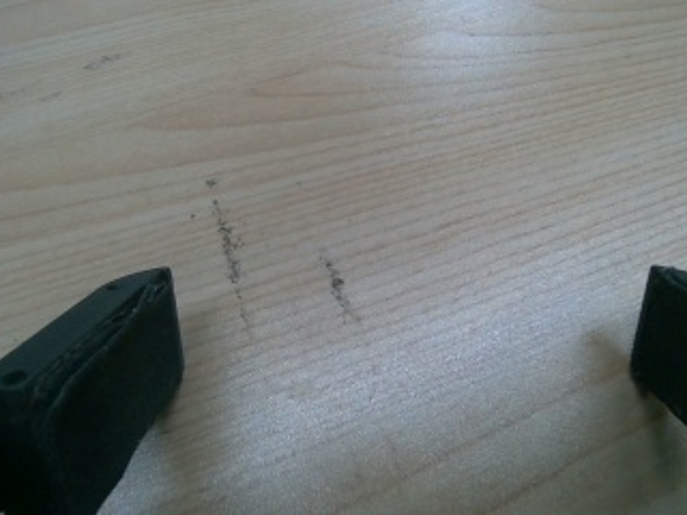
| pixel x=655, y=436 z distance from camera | 8.9 centimetres |
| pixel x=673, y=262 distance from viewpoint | 10.5 centimetres |
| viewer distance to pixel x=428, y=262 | 10.7 centimetres |
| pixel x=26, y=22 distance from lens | 15.0 centimetres |
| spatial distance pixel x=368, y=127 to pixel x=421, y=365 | 6.5 centimetres |
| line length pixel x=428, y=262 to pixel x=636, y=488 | 5.9 centimetres |
